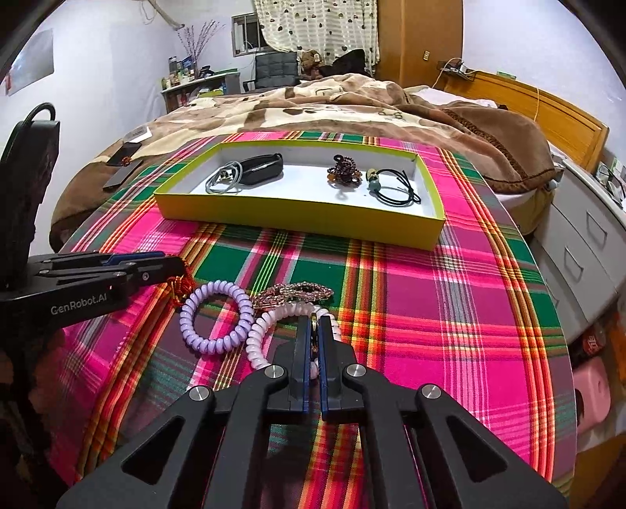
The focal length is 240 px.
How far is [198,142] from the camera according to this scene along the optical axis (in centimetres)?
42.7

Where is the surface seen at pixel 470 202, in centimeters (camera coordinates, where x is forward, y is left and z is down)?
(24.7, -19.9, -7.5)

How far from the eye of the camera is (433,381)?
0.379 feet

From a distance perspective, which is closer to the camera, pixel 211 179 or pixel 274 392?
pixel 274 392

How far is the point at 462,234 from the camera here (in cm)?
20.4

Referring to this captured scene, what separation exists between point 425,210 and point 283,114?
73.1 centimetres

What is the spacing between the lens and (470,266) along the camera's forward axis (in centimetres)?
17.5

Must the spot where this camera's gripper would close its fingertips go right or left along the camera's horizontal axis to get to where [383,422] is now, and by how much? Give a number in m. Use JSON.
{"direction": "right", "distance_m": 0.019}

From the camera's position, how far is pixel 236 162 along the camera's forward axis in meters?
0.257

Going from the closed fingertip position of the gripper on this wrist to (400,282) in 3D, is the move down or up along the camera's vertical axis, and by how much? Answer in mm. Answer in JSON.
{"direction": "up", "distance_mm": 22}

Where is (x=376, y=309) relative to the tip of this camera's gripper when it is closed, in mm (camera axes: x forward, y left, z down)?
(23, -42, -6)

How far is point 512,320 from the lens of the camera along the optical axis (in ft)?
0.445

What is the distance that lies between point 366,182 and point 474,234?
5.32 inches

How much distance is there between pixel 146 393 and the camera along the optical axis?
0.107m

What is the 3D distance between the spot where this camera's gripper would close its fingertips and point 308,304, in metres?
0.022

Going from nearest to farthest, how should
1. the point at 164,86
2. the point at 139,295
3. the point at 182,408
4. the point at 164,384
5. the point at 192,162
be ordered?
the point at 182,408, the point at 164,384, the point at 139,295, the point at 192,162, the point at 164,86

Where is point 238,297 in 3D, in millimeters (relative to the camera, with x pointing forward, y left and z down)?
(152, 48, 23)

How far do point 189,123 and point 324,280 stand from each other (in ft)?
3.146

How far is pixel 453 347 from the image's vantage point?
12.9cm

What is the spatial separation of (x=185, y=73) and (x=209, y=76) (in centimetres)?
43.0

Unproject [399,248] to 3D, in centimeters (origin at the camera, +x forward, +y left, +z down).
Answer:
(19.2, -7.4, -1.2)

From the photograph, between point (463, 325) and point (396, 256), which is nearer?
point (463, 325)

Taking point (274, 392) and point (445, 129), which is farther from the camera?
point (445, 129)

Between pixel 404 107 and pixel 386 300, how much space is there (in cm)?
114.2

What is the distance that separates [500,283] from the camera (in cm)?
16.1

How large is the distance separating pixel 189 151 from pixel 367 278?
1.383ft

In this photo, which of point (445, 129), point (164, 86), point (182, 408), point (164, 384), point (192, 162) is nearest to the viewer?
point (182, 408)
